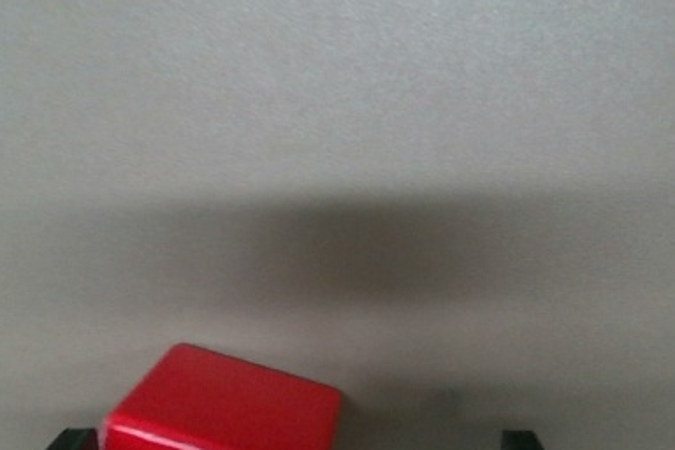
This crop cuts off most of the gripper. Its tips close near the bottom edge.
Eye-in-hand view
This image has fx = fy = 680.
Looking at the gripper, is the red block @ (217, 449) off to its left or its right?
Looks like left.
